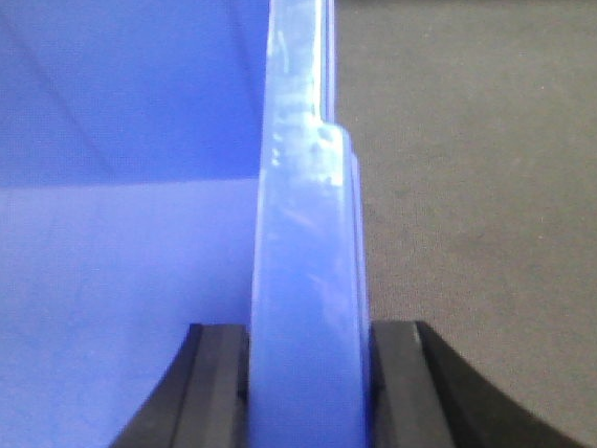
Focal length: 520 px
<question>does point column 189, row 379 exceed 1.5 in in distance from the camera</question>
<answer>yes</answer>
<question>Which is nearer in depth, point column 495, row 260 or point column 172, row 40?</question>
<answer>point column 172, row 40</answer>
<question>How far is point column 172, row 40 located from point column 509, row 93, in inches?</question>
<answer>22.4</answer>
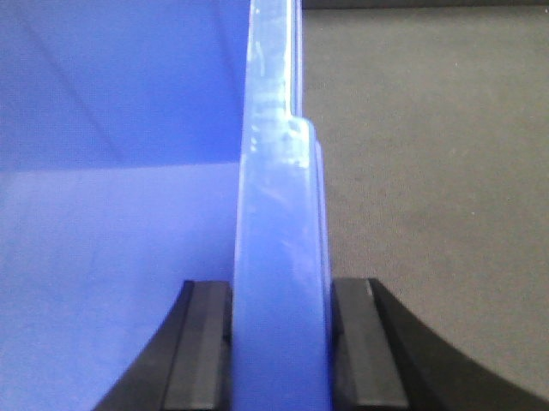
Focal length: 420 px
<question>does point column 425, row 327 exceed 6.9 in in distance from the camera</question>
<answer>no</answer>
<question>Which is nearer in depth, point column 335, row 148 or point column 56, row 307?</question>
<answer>point column 56, row 307</answer>
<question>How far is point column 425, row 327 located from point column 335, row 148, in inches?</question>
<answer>22.3</answer>
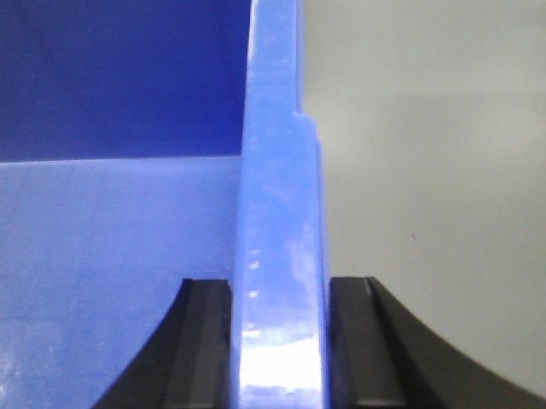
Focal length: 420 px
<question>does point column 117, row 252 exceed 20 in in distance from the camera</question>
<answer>no</answer>
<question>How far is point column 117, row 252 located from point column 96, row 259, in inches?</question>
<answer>0.7</answer>
